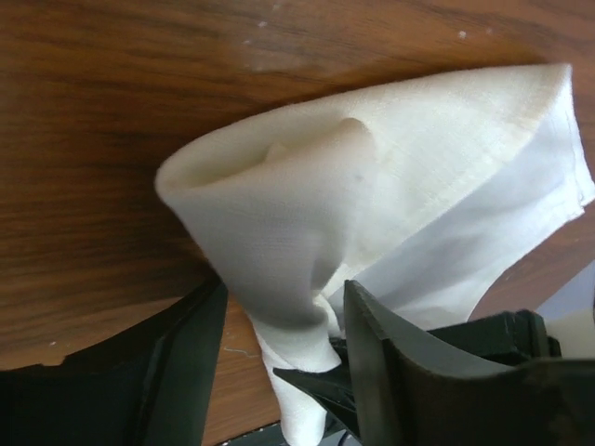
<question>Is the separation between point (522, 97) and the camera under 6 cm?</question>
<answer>No</answer>
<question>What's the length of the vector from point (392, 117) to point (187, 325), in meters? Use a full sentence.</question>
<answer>Point (392, 117) and point (187, 325) are 0.087 m apart.</answer>
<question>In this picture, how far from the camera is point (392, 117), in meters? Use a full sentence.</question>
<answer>Point (392, 117) appears at a camera distance of 0.115 m.</answer>
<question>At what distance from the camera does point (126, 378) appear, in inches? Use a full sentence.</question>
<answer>The camera is separated from point (126, 378) by 2.5 in.</answer>
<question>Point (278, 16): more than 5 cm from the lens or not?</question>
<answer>Yes</answer>
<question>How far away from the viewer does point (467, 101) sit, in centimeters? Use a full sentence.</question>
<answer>Relative to the camera, point (467, 101) sits at a depth of 12.5 cm.</answer>
